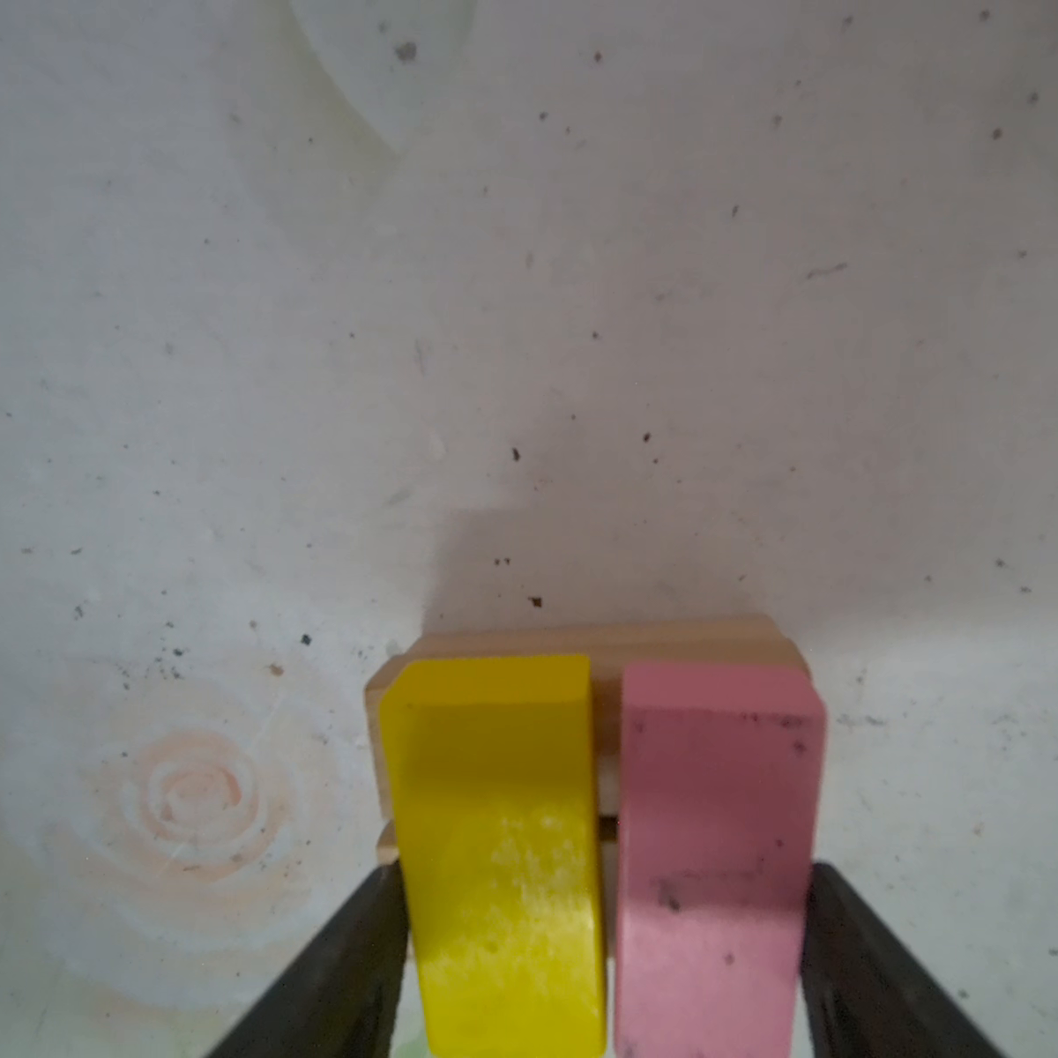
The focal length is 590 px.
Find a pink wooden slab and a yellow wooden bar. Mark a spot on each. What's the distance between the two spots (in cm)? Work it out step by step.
Pink wooden slab: at (716, 825), depth ≈ 8.3 cm
Yellow wooden bar: at (504, 825), depth ≈ 8.5 cm
Offset in the image plane ≈ 3.0 cm
Depth offset = 8.5 - 8.3 = 0.2 cm
Total distance = sqrt(offset in the image plane^2 + depth offset^2) = sqrt(3.0^2 + 0.2^2) = 3.0 cm
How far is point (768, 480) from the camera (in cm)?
11.8
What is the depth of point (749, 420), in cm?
11.5
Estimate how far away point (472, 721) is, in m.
0.082
